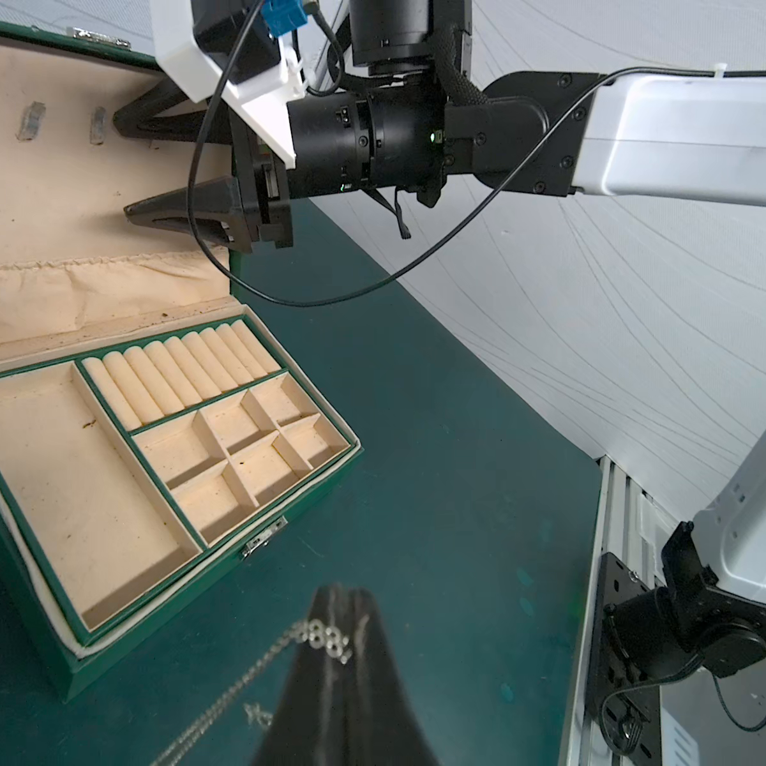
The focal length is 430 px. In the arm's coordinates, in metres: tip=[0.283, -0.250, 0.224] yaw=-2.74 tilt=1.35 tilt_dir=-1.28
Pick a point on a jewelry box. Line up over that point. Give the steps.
Jewelry box: pixel (73, 478)
Where the gripper would land: below the image
Error right in the image ~ -0.089 m
Error up in the image ~ 0.104 m
Image right, in the arm's axes = (cos(yaw), sin(yaw)) = (cos(-2.74), sin(-2.74)) = (-0.920, -0.391)
Image up, in the arm's axes = (-sin(yaw), cos(yaw)) = (0.391, -0.920)
Move = error right * image right + error up * image up = -0.089 * (-0.920, -0.391) + 0.104 * (0.391, -0.920) = (0.123, -0.061) m
Goal = tip + move = (0.283, -0.250) + (0.123, -0.061) = (0.406, -0.311) m
Distance to move = sqrt(0.123**2 + (-0.061)**2) = 0.137 m
Lined up to begin with (within 0.02 m)? 0.137 >= 0.02, so no
